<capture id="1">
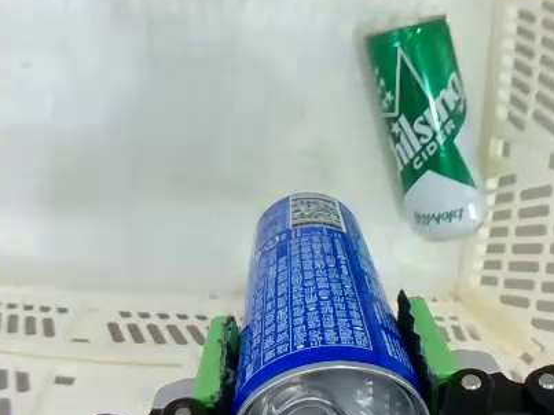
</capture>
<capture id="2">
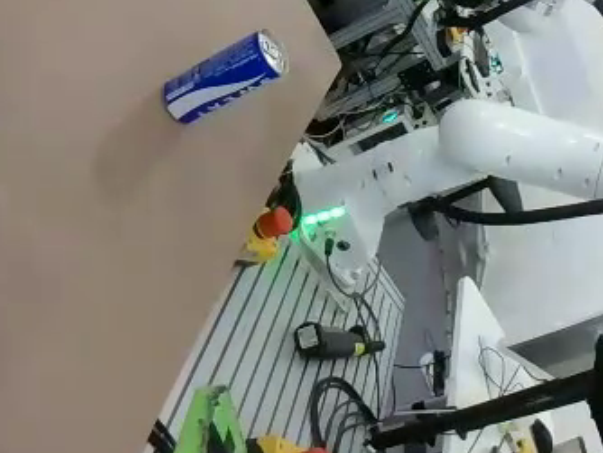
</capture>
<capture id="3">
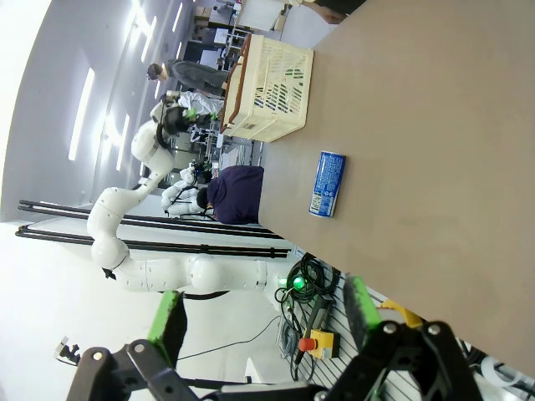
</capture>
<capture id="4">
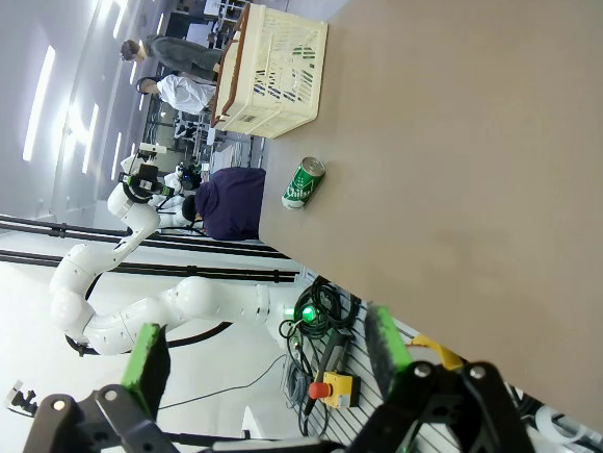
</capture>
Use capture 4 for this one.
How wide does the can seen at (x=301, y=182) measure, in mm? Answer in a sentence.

I'd say 54 mm.

